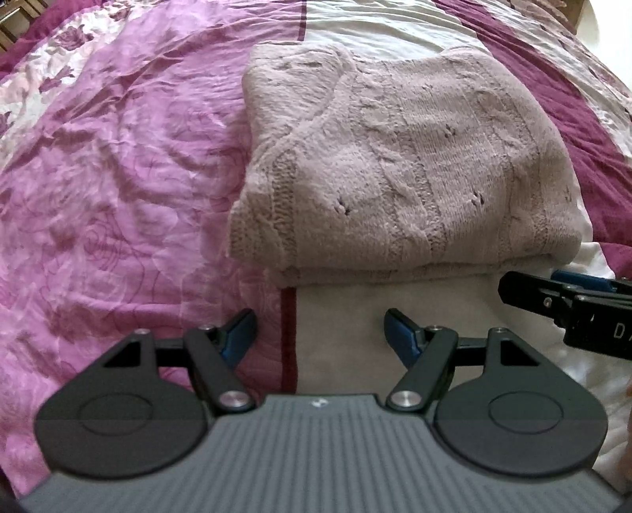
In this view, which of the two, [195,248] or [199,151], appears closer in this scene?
[195,248]

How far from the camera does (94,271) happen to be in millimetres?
149

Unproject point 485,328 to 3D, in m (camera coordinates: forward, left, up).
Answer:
(0.148, -0.097, -0.052)

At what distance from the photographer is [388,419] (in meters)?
0.05

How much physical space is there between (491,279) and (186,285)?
0.600 feet

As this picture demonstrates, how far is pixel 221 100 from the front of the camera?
0.25 meters

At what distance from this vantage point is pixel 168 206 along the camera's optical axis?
17.7 cm

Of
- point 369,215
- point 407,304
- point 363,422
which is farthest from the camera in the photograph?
point 407,304

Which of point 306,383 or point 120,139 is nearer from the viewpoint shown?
point 306,383

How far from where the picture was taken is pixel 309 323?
0.15 metres

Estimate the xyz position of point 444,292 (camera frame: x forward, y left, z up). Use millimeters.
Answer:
(158, -72, -30)

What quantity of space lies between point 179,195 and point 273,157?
100mm

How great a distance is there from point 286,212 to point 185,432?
0.09 meters

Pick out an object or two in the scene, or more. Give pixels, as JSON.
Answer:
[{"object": "pale pink cable-knit sweater", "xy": [398, 166]}]

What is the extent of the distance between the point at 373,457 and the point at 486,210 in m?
0.13

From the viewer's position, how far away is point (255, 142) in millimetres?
131

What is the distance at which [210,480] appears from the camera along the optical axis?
34 millimetres

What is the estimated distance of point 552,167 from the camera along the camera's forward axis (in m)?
0.14
